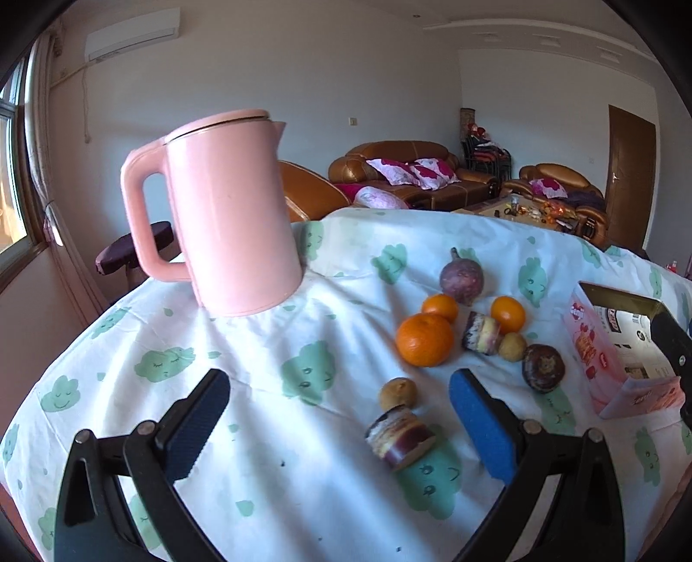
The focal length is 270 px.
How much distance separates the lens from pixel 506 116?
9.262 feet

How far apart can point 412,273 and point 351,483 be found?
0.781ft

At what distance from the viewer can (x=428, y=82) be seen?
8.892 feet

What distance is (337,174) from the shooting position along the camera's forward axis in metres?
2.387

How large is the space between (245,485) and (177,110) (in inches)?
92.15

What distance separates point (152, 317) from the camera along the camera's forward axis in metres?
0.251

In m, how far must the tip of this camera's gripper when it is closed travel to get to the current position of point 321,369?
0.080

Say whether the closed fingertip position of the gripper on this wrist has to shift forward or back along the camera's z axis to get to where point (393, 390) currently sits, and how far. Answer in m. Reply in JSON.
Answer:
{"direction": "forward", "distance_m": 0.036}

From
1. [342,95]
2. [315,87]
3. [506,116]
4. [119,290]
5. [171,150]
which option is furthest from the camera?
[506,116]

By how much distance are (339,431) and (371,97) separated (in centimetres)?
324.4

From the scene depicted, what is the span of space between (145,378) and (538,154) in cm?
468.4

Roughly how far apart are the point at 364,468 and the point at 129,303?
0.333 m

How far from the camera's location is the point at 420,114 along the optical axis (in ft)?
9.407

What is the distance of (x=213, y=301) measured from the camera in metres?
0.282

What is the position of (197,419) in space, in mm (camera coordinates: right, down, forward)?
(-48, 42, 74)

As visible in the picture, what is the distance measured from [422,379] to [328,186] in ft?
3.660

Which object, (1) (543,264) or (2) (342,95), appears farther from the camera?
(2) (342,95)

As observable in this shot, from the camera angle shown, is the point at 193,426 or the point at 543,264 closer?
the point at 193,426

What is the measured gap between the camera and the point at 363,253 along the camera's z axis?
0.336 metres

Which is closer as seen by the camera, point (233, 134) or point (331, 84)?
point (233, 134)

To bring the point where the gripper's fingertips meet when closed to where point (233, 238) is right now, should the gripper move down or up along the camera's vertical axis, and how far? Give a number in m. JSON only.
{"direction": "up", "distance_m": 0.092}

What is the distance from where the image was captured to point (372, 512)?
0.362ft

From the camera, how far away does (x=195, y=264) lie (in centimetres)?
26.2

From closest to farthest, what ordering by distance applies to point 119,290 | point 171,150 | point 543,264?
point 171,150 → point 543,264 → point 119,290

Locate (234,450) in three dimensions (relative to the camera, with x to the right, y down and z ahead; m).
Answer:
(-0.071, 0.105, 0.149)

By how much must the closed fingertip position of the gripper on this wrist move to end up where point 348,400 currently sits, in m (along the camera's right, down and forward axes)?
(0.007, 0.041, 0.051)

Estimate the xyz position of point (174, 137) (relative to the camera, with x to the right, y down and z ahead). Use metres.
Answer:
(-0.158, -0.153, 0.185)
